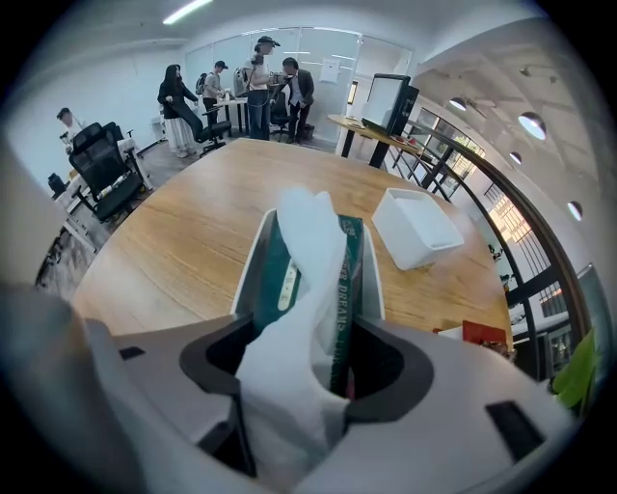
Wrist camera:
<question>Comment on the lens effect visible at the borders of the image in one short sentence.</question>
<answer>The wide-angle lens bends the scene and leaves the corners dark.</answer>
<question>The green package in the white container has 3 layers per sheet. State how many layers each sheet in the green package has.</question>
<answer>3 layers</answer>
<question>Judging by depth only, is the spot at (x=179, y=242) nearer to the viewer than the green tissue pack seen at (x=351, y=254)?</question>
<answer>No.</answer>
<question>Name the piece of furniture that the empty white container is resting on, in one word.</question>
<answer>Table</answer>
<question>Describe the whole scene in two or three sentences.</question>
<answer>A gripper reaches over a wooden table, with a white tissue and a green package in a white container between its jaws. Another white container sits on the table to the right. Several people and black office chairs are in the background of a bright office with large windows on the right.</answer>
<question>Tell me which of the spot at (x=218, y=260) and the white tissue seen at (x=310, y=279) sits nearer to the lens.</question>
<answer>The white tissue seen at (x=310, y=279).</answer>
<question>Which is nearer in depth, the spot at (x=358, y=231) or the spot at (x=321, y=136)?</question>
<answer>The spot at (x=358, y=231).</answer>
